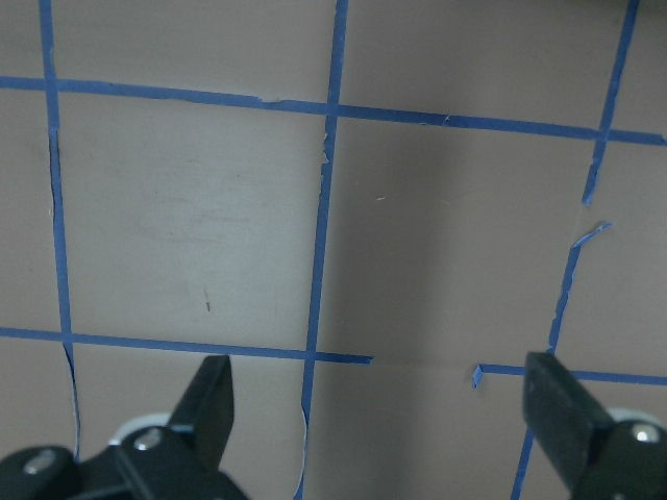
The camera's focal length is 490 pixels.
(1) Let me know the depth of the spot at pixel (482,230).
1. 1224 millimetres
2. 2013 millimetres
3. 744 millimetres
4. 452 millimetres
Solution: 4
(2) Let me know the depth of the spot at pixel (335,333).
1. 121 millimetres
2. 479 millimetres
3. 953 millimetres
4. 241 millimetres
Solution: 2
(3) Let me know the depth of the spot at pixel (485,79).
1. 415 millimetres
2. 280 millimetres
Solution: 1
(4) Let me know the depth of the spot at pixel (343,276).
1. 1389 millimetres
2. 667 millimetres
3. 963 millimetres
4. 462 millimetres
Solution: 4
(5) Let me know the depth of the spot at pixel (94,52).
1. 766 millimetres
2. 404 millimetres
Solution: 2
